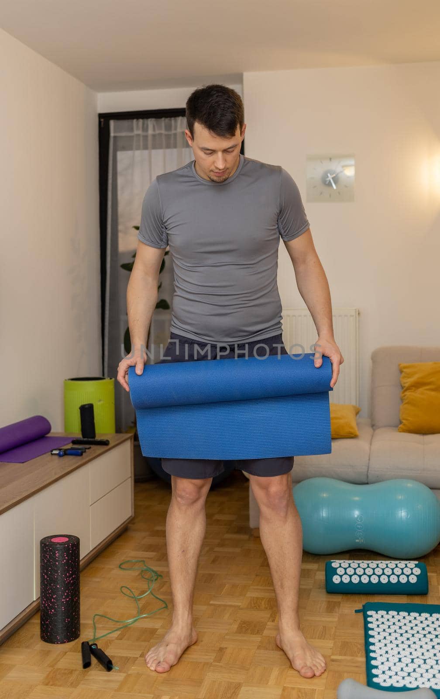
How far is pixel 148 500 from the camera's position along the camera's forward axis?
3.85m

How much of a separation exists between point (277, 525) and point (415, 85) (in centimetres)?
301

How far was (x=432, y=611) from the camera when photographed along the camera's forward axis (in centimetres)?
231

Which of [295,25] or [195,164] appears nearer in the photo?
[195,164]

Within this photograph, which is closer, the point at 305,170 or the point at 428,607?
the point at 428,607

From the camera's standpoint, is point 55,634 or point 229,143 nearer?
point 229,143

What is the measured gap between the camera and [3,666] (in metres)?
2.04

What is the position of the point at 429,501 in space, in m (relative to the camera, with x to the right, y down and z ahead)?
(0.80, 0.58, 2.73)

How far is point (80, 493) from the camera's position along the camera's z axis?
277cm

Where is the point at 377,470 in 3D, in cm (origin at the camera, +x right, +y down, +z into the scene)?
(67, 52, 307)

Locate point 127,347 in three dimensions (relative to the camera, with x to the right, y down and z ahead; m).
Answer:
(-0.58, -0.01, 4.46)

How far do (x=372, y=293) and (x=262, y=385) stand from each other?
252 cm

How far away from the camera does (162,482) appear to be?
428cm

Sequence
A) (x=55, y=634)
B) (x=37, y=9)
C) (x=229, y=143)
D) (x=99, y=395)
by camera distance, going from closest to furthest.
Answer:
(x=229, y=143), (x=55, y=634), (x=37, y=9), (x=99, y=395)

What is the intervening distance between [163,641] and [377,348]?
2.32 metres

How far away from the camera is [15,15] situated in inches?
126

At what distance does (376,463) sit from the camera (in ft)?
10.1

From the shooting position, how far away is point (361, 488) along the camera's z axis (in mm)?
2859

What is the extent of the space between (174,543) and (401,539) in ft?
3.48

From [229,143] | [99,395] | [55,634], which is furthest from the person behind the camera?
[99,395]

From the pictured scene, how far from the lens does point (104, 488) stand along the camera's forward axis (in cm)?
302

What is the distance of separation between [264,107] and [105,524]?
8.48 feet

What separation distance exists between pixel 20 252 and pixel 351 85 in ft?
6.95
